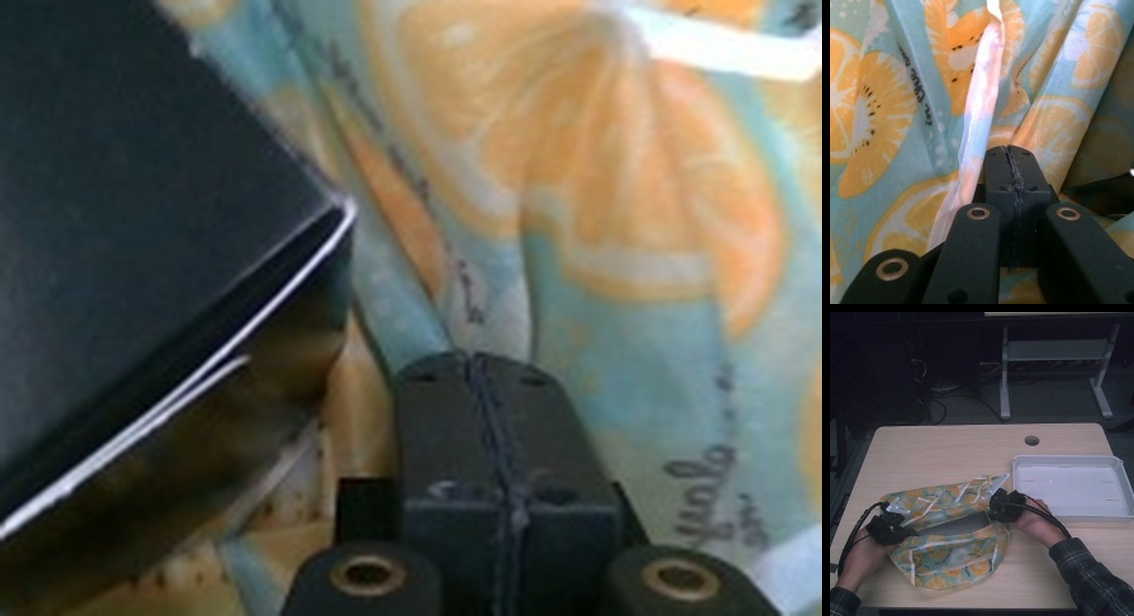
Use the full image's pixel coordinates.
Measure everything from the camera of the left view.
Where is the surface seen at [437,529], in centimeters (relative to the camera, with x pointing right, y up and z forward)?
(0.2, -1.8, 7.3)

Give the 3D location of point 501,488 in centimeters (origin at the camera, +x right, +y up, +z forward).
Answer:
(0.7, -1.5, 7.5)

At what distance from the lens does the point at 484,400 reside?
3.64 inches

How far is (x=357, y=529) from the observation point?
0.274ft

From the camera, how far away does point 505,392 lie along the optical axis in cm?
9.4

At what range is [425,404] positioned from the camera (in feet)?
0.300

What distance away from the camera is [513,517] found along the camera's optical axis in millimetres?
73

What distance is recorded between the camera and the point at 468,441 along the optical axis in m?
0.083

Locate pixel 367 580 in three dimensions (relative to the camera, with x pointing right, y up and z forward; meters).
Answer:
(-0.003, -0.021, 0.069)

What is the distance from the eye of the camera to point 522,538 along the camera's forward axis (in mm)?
73

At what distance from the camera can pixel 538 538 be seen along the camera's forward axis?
7.2 centimetres

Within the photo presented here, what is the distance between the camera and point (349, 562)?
0.226ft
